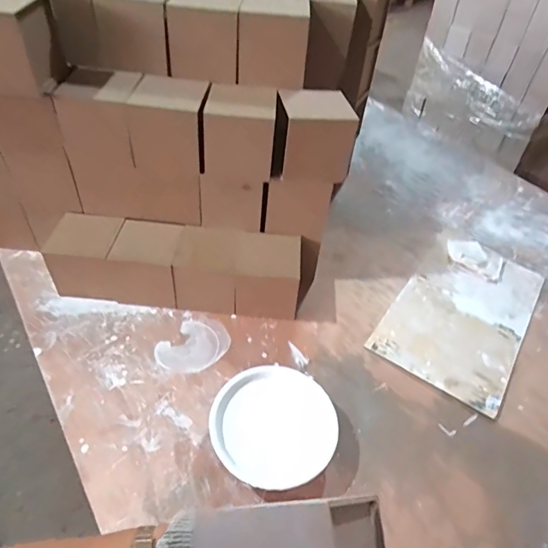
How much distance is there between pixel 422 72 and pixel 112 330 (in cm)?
202.3

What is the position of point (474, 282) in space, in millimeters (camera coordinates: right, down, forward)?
(413, 18, 890)

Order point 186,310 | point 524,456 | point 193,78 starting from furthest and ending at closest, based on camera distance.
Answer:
point 186,310
point 193,78
point 524,456

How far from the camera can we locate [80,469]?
588 mm

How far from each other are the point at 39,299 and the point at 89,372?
0.645 feet

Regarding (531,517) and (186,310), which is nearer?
(531,517)

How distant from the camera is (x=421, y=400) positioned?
691mm

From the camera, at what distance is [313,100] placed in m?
0.714

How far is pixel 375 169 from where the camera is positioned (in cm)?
118.1

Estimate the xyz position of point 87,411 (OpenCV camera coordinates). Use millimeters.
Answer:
(-279, 204, 643)

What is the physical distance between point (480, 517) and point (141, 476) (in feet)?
1.501

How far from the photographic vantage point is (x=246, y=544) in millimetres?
298

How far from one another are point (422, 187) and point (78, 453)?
3.171 ft

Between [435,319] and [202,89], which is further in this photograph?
[435,319]

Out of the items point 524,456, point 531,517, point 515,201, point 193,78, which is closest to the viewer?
point 531,517

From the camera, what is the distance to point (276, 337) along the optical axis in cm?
76.0

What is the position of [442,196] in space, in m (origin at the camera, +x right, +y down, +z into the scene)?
(0.430, -0.197, 1.097)

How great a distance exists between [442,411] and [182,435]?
404mm

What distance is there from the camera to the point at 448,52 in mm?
2006

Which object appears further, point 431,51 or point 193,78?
point 431,51

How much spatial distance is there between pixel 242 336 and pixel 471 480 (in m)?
0.408

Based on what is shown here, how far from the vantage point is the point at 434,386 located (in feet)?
2.323

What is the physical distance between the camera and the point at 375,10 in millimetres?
829
